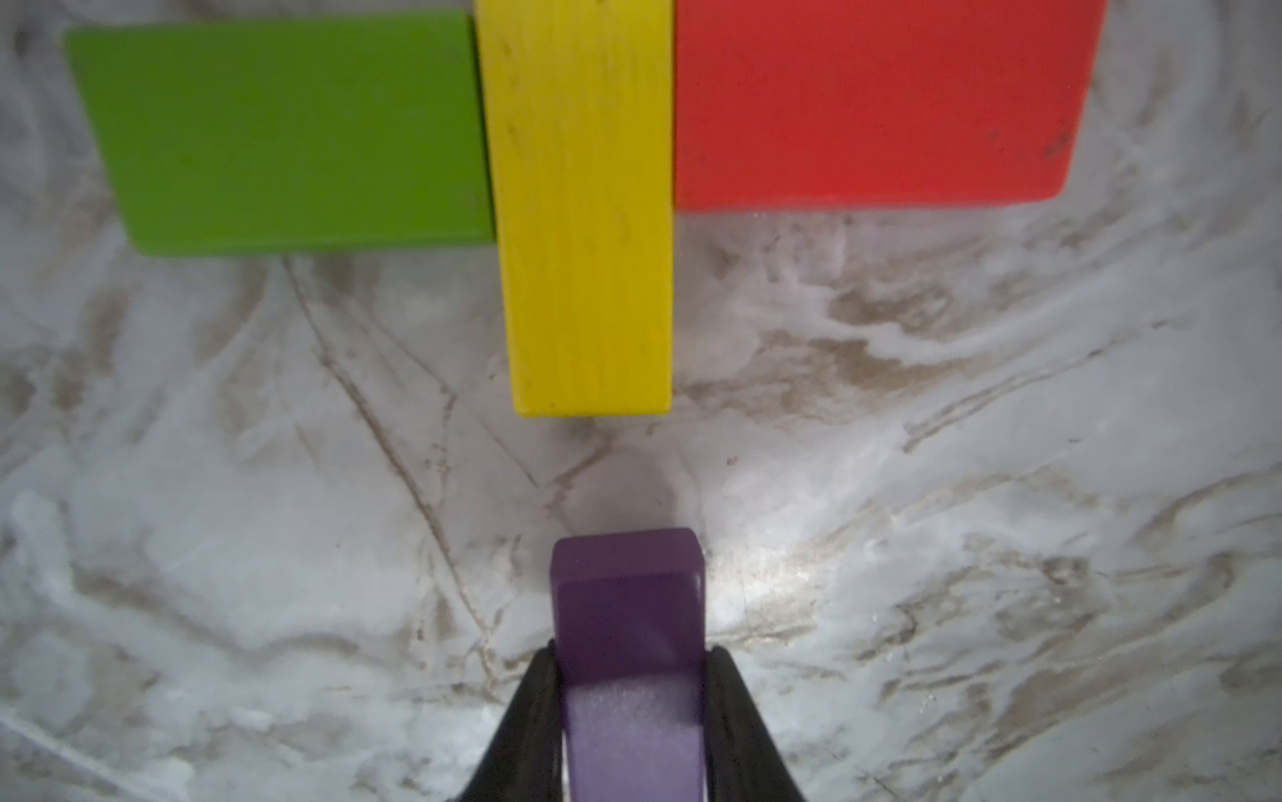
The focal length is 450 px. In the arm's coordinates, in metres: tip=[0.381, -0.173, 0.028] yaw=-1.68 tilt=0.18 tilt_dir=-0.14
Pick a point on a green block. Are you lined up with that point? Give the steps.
Green block: at (291, 132)
Where the gripper would land: (632, 670)
Gap right in the picture ≈ -0.053 m
Gap up in the picture ≈ 0.095 m
Picture right, in the arm's axes = (cos(yaw), sin(yaw)) = (cos(-1.68), sin(-1.68)) = (-0.109, -0.994)
Picture up, in the arm's axes = (-sin(yaw), cos(yaw)) = (0.994, -0.109)
Move = gap right * picture right + gap up * picture up = -0.053 * (-0.109, -0.994) + 0.095 * (0.994, -0.109) = (0.100, 0.042) m
Target = tip + move = (0.381, -0.173) + (0.100, 0.042) = (0.481, -0.131) m
Length of the move = sqrt(0.100^2 + 0.042^2) = 0.108 m
Lined up (within 0.02 m)? 0.108 >= 0.02, so no
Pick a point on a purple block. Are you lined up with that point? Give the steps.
Purple block: at (625, 590)
Where the gripper would land: (632, 670)
Gap right in the picture ≈ -0.002 m
Gap up in the picture ≈ 0.023 m
Picture right, in the arm's axes = (cos(yaw), sin(yaw)) = (cos(-1.68), sin(-1.68)) = (-0.109, -0.994)
Picture up, in the arm's axes = (-sin(yaw), cos(yaw)) = (0.994, -0.109)
Move = gap right * picture right + gap up * picture up = -0.002 * (-0.109, -0.994) + 0.023 * (0.994, -0.109) = (0.023, -0.001) m
Target = tip + move = (0.381, -0.173) + (0.023, -0.001) = (0.404, -0.174) m
Length of the move = sqrt(0.023^2 + (-0.001)^2) = 0.023 m
Lined up (within 0.02 m)? 0.023 >= 0.02, so no
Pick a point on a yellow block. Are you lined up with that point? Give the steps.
Yellow block: at (586, 208)
Where the gripper would land: (632, 670)
Gap right in the picture ≈ -0.007 m
Gap up in the picture ≈ 0.085 m
Picture right, in the arm's axes = (cos(yaw), sin(yaw)) = (cos(-1.68), sin(-1.68)) = (-0.109, -0.994)
Picture up, in the arm's axes = (-sin(yaw), cos(yaw)) = (0.994, -0.109)
Move = gap right * picture right + gap up * picture up = -0.007 * (-0.109, -0.994) + 0.085 * (0.994, -0.109) = (0.085, -0.002) m
Target = tip + move = (0.381, -0.173) + (0.085, -0.002) = (0.466, -0.175) m
Length of the move = sqrt(0.085^2 + (-0.002)^2) = 0.085 m
Lined up (within 0.02 m)? 0.085 >= 0.02, so no
